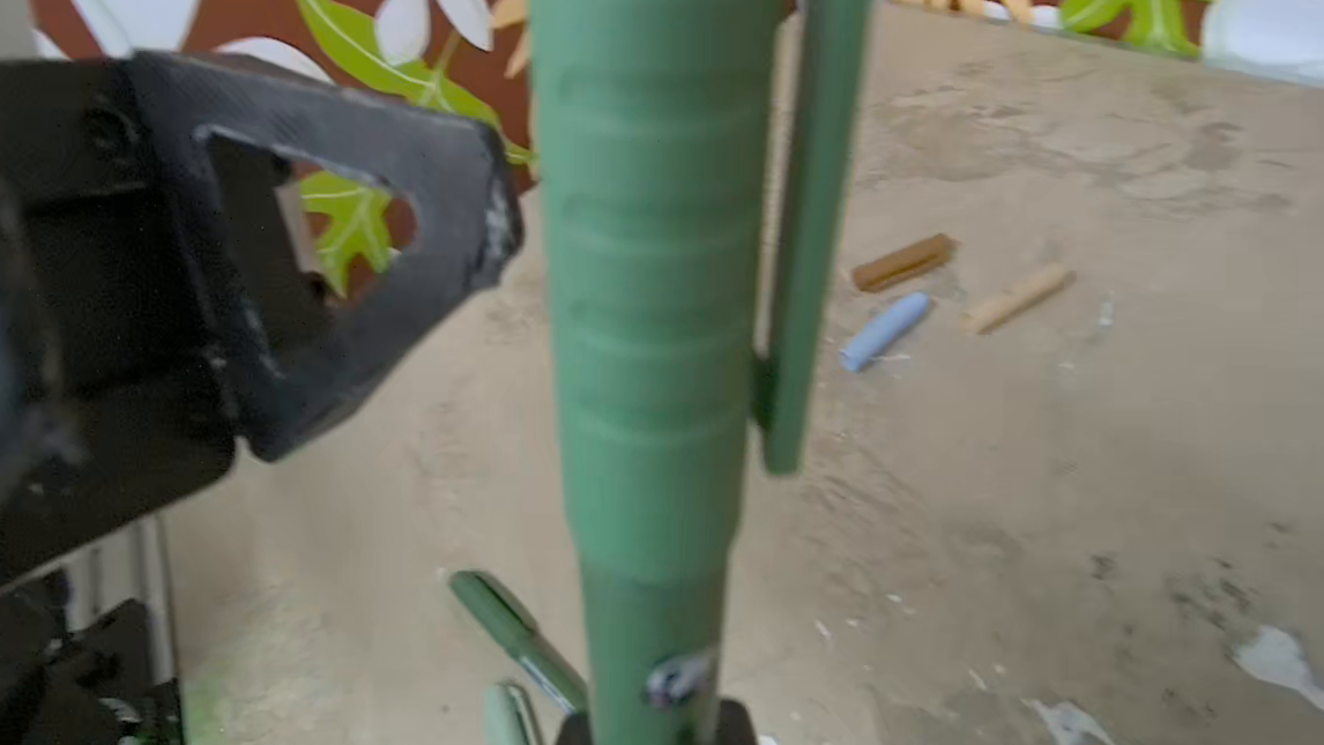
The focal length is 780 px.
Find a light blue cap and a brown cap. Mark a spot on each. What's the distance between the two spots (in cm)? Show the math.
Light blue cap: at (889, 332), depth ≈ 42.2 cm
Brown cap: at (902, 263), depth ≈ 45.5 cm
Difference across the image ≈ 4.1 cm
Depth difference = 45.5 - 42.2 = 3.3 cm
Total distance = sqrt(difference across the image^2 + depth difference^2) = sqrt(4.1^2 + 3.3^2) = 5.3 cm
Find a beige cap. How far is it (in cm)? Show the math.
Position in the image: (1017, 300)
Edge pixels: (964, 328), (1069, 269)
Apparent size = sqrt((1069 - 964)^2 + (328 - 269)^2) = 120 px
Physical size ≈ 6.5 cm
Distance from the camera = focal length * physical size / apparent size = 780 * 6.5 / 120 = 42.2 cm
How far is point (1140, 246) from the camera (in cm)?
41.9
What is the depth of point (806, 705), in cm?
31.0
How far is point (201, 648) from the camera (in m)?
0.43
